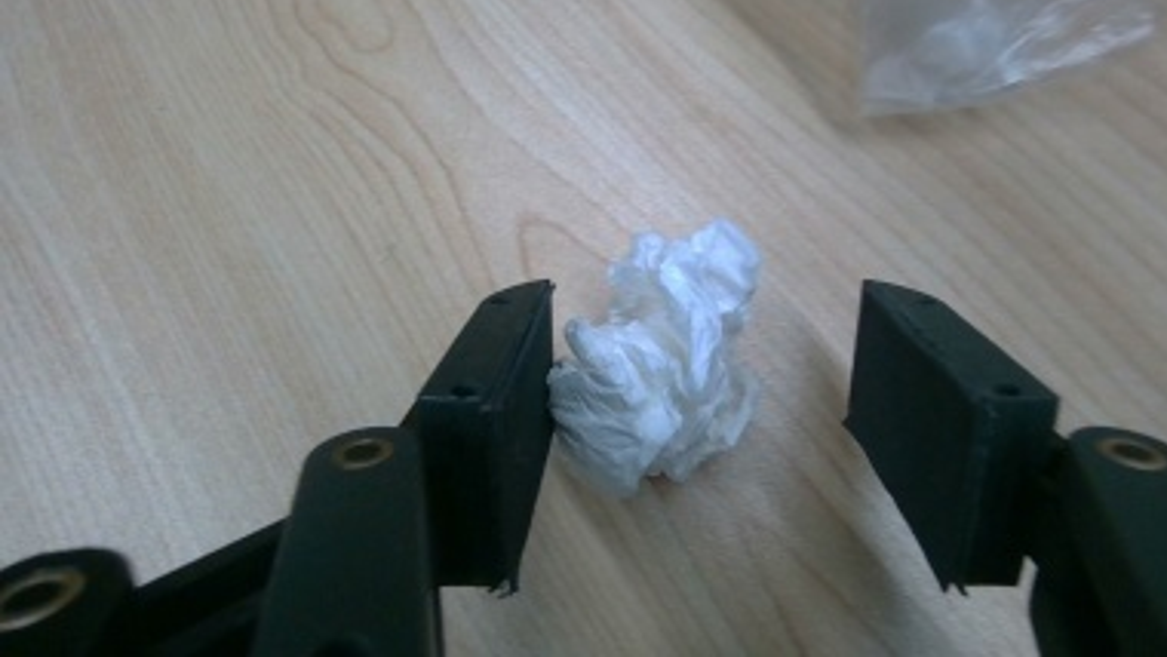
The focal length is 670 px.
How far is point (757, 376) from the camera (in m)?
0.12
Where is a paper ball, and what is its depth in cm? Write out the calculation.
Pixel: (661, 360)
Edge pixels: (650, 474), (656, 235)
Size in pixels = sqrt((656 - 650)^2 + (474 - 235)^2) = 239 px
Actual size: about 3.4 cm
Depth = focal length * actual size / size in pixels = 670 * 3.4 / 239 = 9.5 cm
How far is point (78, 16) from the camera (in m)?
0.15
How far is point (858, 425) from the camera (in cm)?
10.7
